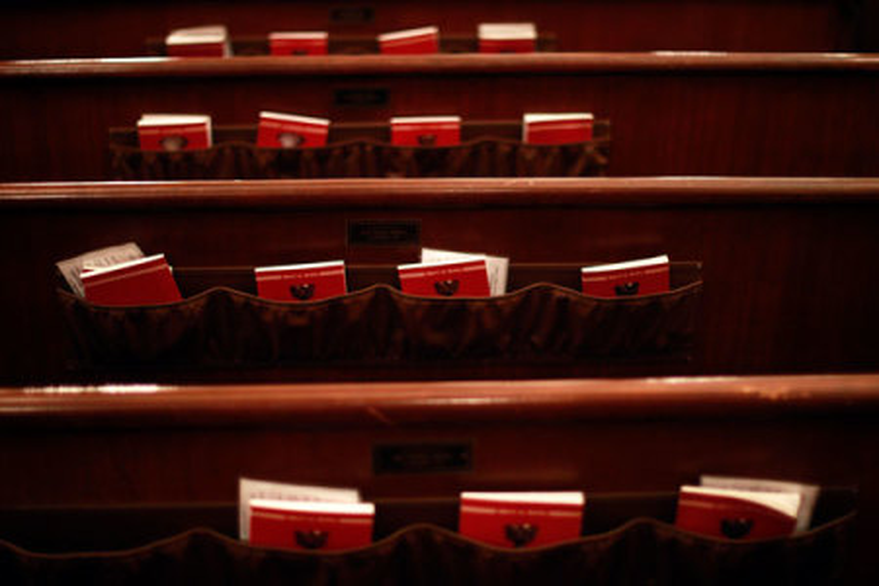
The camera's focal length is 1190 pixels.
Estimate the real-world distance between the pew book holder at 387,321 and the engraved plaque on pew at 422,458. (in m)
Roughly 0.474m in a straight line.
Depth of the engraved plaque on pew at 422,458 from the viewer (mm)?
About 1489mm.
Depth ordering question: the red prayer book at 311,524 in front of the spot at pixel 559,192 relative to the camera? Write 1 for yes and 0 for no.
1
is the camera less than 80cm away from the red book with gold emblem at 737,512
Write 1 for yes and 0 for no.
0
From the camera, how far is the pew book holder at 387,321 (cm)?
Estimated at 193.0cm.
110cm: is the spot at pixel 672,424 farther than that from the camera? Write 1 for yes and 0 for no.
1
